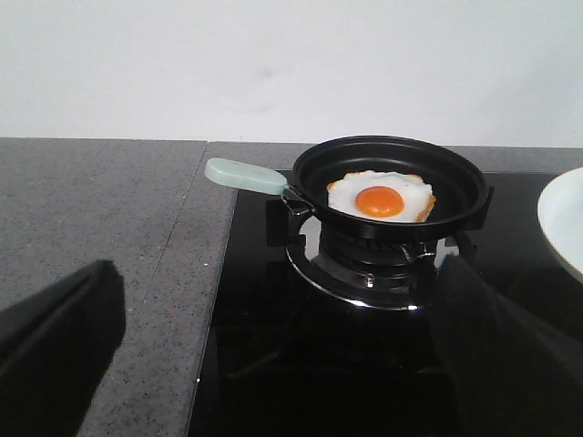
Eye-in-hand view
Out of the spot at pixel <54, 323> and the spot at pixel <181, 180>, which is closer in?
the spot at pixel <54, 323>
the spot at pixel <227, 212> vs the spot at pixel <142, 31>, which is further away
the spot at pixel <142, 31>
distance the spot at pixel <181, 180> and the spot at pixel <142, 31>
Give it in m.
0.212 meters
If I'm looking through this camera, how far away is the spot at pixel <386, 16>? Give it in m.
0.590 meters
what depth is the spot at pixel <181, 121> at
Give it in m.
0.666 meters
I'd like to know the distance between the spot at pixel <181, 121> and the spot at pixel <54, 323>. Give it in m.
0.620 meters
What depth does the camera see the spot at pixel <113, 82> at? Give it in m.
0.635 meters
